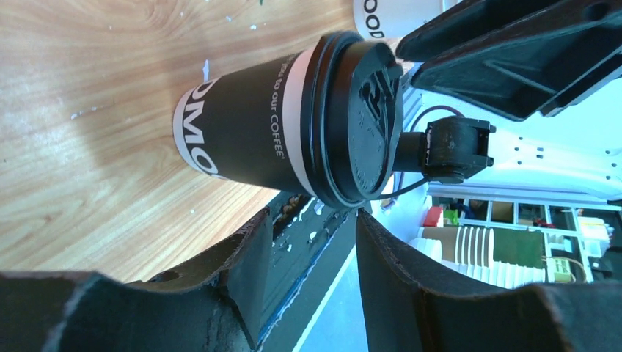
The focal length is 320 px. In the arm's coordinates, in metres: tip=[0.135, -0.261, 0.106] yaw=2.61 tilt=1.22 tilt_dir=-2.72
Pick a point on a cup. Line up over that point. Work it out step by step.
Cup: pixel (250, 125)
Where the gripper would land: (180, 203)
Error right in the picture ~ -0.018 m (measured parallel to the ground, though from here the point appears right of the landing spot)
Error up in the picture ~ 0.043 m
Picture right, in the arm's axes = (cos(yaw), sin(yaw)) = (cos(2.61), sin(2.61)) = (-0.862, 0.507)
Picture up, in the arm's axes = (-sin(yaw), cos(yaw)) = (-0.507, -0.862)
Move = error right * picture right + error up * picture up = -0.018 * (-0.862, 0.507) + 0.043 * (-0.507, -0.862) = (-0.006, -0.046) m
Target = tip + move = (0.135, -0.261) + (-0.006, -0.046) = (0.129, -0.307) m
Distance to move = sqrt((-0.006)**2 + (-0.046)**2) = 0.046 m
Lined up already (within 0.02 m)? 0.046 >= 0.02, so no
